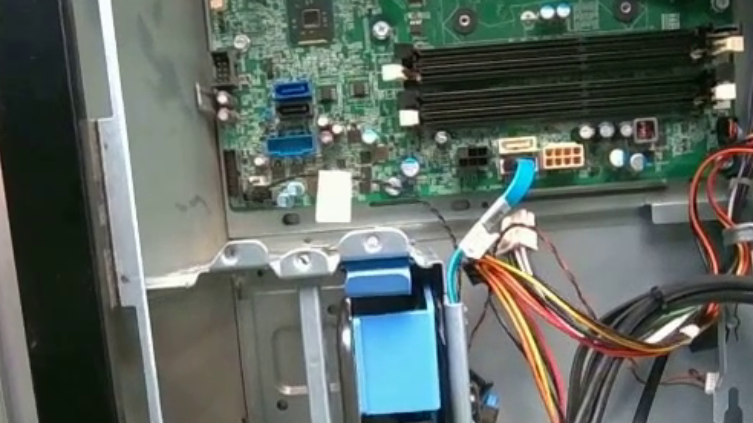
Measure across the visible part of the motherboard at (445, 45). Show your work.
Actual size ≈ 23.8 cm
Opposite edges: (213, 57), (729, 31)
Size in the image = √((729 - 213)² + (57 - 31)²) = 517 px
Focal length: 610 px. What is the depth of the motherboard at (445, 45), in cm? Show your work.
Depth = focal length × actual size / size in the image = 610 × 23.8 / 517 = 28.1 cm
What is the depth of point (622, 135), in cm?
28.5
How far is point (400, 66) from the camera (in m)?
0.270
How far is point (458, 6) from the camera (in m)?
0.284
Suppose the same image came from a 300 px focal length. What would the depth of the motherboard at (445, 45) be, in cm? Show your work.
Depth = focal length × actual size / size in the image = 300 × 23.8 / 517 = 13.8 cm
